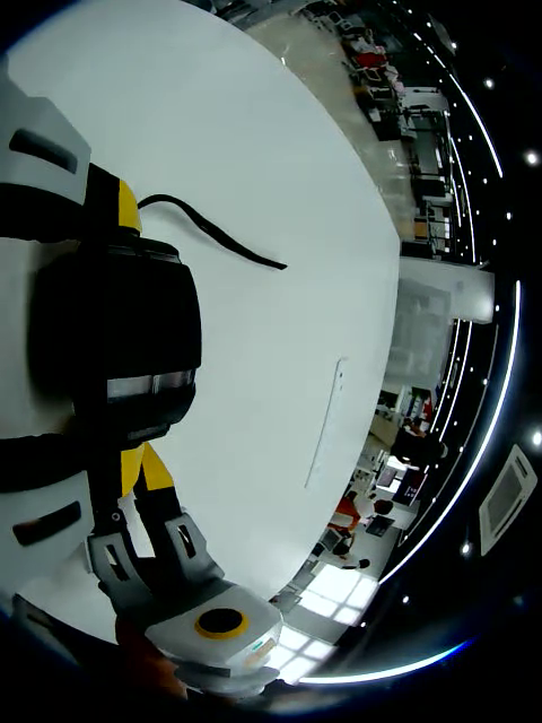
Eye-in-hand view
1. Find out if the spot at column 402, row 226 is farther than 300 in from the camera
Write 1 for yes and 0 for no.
0
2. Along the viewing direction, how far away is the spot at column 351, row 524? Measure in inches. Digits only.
89.7
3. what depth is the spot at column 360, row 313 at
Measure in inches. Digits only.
17.9
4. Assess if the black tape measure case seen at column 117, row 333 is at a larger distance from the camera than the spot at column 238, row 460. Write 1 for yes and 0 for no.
0
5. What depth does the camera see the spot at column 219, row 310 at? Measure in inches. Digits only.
7.4
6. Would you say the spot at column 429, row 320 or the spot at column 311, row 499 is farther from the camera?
spot at column 429, row 320
